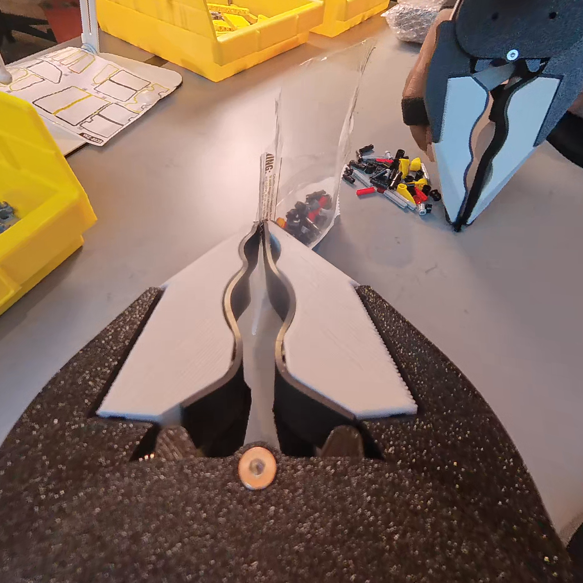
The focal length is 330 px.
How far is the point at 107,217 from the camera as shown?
25.2cm

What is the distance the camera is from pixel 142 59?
1.347 feet

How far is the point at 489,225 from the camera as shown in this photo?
27.5 centimetres

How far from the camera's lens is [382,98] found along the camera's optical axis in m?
0.38

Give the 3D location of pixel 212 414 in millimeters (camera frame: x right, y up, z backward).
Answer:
(-17, -25, -71)

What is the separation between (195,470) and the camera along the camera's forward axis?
5.4 centimetres

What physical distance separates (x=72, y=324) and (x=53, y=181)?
0.301ft

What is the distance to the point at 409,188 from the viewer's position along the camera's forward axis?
0.29 m

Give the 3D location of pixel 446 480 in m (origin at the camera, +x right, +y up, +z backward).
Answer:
(0.025, -0.031, -0.060)

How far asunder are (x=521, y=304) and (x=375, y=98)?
286mm

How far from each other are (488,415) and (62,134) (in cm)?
39.8

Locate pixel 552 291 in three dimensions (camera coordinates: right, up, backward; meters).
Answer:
(0.178, 0.002, -0.243)

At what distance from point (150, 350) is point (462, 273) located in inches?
9.12

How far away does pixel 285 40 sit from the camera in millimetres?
405

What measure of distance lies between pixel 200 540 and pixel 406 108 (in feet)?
0.95

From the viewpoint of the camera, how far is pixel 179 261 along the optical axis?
0.23 meters

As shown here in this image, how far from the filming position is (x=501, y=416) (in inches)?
7.65
